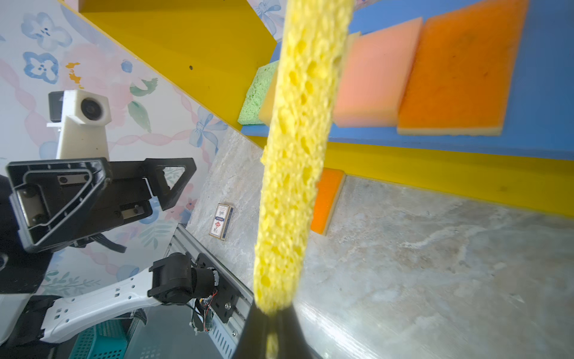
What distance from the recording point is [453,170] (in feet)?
0.893

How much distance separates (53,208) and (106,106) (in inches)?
4.82

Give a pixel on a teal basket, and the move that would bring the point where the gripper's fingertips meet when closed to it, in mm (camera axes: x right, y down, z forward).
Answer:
(99, 342), offset (-517, 410, 512)

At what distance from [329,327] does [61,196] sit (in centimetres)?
36.6

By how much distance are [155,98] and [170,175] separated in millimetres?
481

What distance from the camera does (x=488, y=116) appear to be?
0.150m

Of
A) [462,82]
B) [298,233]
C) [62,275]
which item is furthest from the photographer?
[62,275]

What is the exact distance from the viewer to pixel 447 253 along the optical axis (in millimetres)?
258

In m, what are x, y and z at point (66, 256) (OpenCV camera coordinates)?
(-0.563, 0.197, 0.552)

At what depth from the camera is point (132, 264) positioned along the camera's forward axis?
668 mm

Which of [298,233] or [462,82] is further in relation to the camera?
[462,82]

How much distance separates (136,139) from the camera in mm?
607

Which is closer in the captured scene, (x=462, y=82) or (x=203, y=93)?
(x=462, y=82)

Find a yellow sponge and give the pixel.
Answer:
(298,156)

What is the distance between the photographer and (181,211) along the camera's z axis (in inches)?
29.60

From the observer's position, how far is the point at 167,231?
72.8 centimetres

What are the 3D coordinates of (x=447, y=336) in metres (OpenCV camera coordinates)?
(0.205, 0.171, 0.234)

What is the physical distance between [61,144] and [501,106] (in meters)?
0.378

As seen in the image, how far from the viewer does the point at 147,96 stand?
0.609 meters
